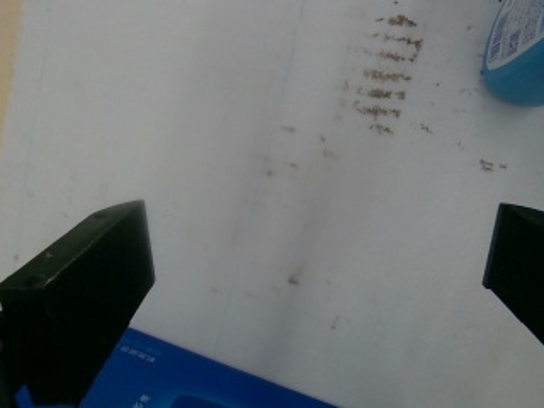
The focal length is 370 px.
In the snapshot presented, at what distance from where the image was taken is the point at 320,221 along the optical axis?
0.25 metres

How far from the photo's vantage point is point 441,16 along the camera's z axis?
220 millimetres

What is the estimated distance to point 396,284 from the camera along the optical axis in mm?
242

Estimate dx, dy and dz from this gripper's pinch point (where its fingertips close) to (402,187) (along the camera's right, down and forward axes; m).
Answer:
(0.071, -0.018, 0.122)

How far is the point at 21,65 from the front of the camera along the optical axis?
27.7cm

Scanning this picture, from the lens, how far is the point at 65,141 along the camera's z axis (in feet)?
0.91

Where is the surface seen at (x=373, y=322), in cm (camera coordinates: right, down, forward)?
(6.9, 8.0, 24.8)

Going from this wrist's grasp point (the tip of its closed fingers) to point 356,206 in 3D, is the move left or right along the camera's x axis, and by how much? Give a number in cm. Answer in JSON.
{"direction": "right", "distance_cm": 4.3}

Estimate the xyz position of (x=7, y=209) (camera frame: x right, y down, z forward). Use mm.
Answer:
(-208, 5, 293)

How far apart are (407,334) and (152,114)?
9.10 inches

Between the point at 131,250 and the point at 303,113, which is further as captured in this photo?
the point at 303,113

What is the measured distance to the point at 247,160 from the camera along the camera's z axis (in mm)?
252

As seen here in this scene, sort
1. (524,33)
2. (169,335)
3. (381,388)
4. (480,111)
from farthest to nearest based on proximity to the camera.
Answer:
(169,335), (381,388), (480,111), (524,33)

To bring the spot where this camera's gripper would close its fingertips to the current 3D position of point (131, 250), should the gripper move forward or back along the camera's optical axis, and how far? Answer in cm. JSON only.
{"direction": "back", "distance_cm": 2.8}

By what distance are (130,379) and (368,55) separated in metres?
0.25

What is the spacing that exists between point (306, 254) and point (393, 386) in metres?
0.11

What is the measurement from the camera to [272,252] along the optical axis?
0.26 meters

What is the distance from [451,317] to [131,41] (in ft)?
0.94

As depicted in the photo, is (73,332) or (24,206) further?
(24,206)

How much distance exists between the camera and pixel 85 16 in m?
0.26

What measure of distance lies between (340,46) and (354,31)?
0.01m

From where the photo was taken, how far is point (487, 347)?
9.29 inches

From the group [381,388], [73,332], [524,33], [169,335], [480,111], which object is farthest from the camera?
[169,335]

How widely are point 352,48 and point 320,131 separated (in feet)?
0.18

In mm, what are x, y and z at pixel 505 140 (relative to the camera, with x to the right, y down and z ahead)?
(143, -39, 221)

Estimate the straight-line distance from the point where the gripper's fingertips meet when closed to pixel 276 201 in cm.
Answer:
13.9
